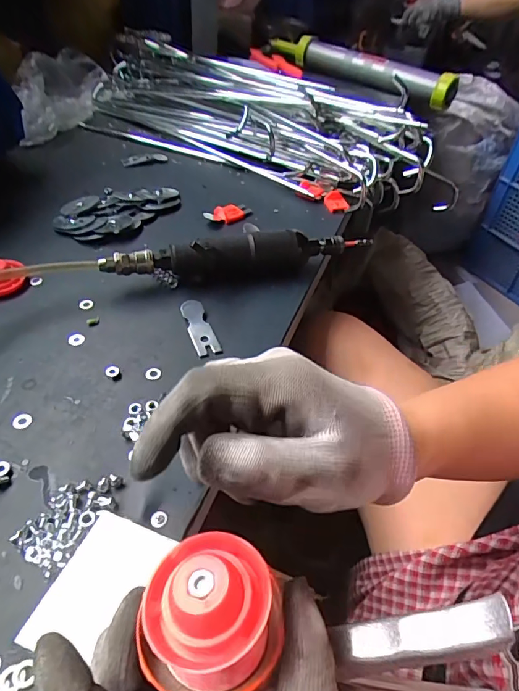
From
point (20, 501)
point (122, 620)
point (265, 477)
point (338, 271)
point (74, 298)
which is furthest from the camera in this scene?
point (338, 271)

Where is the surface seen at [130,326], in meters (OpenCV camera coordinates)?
(-0.117, -0.017, 0.402)

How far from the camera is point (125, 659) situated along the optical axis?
18.3 centimetres

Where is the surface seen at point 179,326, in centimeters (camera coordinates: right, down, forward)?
(-7.2, -1.7, 40.1)

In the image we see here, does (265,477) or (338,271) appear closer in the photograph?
(265,477)

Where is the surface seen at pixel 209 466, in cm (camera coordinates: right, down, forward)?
(-1.8, 4.3, 16.0)

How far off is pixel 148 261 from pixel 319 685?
0.347 m

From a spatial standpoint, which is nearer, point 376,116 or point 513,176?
point 376,116

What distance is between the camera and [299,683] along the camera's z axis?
0.582 ft

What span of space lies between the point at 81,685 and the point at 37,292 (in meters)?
0.353

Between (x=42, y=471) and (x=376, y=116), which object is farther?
(x=376, y=116)

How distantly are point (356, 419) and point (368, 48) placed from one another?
1182 millimetres

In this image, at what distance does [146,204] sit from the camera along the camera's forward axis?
54.5cm

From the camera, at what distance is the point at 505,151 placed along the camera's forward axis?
4.064ft

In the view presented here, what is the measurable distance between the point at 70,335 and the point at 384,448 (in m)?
0.288

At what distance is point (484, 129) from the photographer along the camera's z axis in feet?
4.028

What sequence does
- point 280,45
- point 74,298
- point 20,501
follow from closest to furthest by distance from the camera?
point 20,501 < point 74,298 < point 280,45

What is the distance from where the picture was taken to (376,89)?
102.6 centimetres

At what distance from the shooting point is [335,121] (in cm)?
61.9

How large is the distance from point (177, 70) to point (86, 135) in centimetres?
22.4

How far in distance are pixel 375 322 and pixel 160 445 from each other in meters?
0.640

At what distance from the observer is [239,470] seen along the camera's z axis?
0.533 ft

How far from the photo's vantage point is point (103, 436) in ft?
1.030
